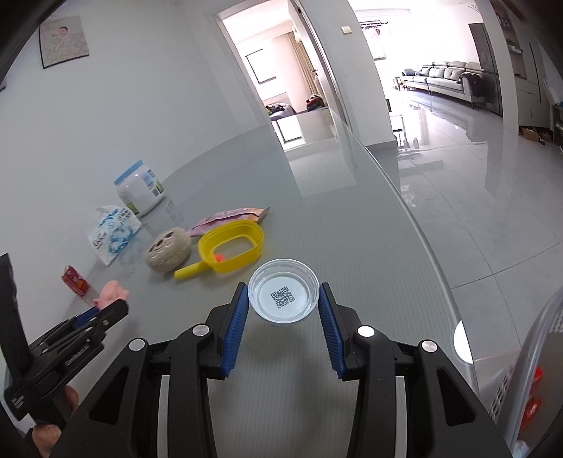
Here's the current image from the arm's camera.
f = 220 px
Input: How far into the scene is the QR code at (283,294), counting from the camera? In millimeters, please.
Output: 125 millimeters
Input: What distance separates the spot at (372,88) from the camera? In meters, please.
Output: 1.546 meters
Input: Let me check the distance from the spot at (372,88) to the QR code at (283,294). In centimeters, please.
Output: 220.2 centimeters
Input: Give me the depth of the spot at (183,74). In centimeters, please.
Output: 118.2 centimeters
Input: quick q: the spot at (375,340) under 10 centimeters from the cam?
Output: yes
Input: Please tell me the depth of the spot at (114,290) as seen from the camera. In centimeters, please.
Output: 17.0 centimeters
